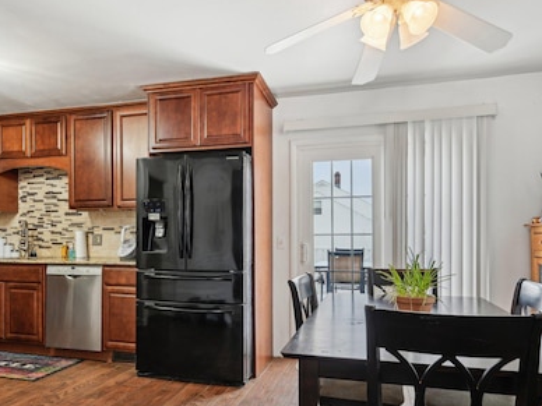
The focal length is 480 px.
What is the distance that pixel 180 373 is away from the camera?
3.57 metres

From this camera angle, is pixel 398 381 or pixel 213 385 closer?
pixel 398 381

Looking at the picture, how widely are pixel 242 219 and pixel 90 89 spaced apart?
5.89 feet

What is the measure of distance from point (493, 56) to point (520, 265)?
162 cm

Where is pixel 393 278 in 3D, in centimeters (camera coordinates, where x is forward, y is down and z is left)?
(249, 38, -61)

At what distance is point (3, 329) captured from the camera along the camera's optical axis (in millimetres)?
4207

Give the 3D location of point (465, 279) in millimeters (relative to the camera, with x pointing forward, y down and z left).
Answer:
(4002, 617, -1537)

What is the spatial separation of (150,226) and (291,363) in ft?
5.57

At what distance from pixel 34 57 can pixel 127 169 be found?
4.36 feet

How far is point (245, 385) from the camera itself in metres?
3.50

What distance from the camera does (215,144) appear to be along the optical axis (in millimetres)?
3717

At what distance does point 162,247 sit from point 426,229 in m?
2.16

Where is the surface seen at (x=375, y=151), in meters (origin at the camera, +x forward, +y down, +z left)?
(4.28, -0.45, -0.89)

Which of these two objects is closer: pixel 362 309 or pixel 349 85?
pixel 362 309

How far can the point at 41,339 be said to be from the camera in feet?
13.5

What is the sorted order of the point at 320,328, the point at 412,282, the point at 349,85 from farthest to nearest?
the point at 349,85
the point at 412,282
the point at 320,328

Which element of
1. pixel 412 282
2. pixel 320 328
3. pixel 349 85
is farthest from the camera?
pixel 349 85

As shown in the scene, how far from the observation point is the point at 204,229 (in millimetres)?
3575

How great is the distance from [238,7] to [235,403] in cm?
246

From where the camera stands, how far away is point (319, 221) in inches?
172

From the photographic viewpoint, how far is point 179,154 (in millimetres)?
3780

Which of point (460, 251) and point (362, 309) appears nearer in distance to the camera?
point (362, 309)

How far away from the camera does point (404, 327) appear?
1.40 meters
